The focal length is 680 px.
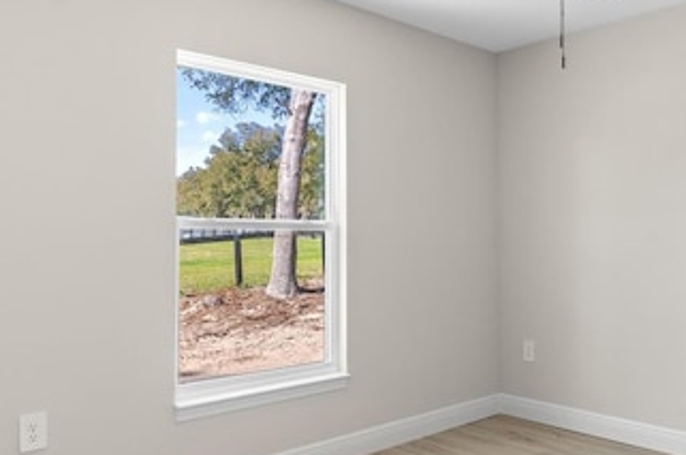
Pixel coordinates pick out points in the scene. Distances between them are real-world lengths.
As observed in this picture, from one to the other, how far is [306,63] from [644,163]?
1.92 metres

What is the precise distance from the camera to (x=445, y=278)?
414cm

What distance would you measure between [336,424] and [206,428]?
28.4 inches

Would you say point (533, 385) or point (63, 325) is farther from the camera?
point (533, 385)

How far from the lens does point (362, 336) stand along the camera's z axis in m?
3.75

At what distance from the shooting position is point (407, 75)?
3.98 meters

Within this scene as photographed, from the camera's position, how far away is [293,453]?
3440 millimetres

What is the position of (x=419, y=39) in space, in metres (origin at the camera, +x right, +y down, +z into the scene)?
(0.47, -1.13, 4.05)

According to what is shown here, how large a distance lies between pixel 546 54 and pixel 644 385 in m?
2.10

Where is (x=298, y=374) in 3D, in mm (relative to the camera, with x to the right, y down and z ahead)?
(-209, 759, 3613)

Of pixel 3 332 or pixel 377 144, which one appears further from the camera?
pixel 377 144

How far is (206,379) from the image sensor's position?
3323 mm

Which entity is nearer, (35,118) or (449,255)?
(35,118)

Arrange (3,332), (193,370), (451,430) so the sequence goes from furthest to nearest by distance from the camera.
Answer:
(451,430)
(193,370)
(3,332)

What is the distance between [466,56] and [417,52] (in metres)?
0.44

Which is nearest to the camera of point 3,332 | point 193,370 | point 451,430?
point 3,332

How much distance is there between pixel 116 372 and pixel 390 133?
187cm

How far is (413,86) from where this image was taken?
4005mm

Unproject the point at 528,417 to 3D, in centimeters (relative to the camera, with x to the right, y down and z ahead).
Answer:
(118, 121, 418)

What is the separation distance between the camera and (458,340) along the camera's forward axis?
4.20 meters

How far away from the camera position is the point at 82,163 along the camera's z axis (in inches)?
114

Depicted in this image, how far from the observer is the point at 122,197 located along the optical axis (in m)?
3.00

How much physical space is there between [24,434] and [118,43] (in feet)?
5.08
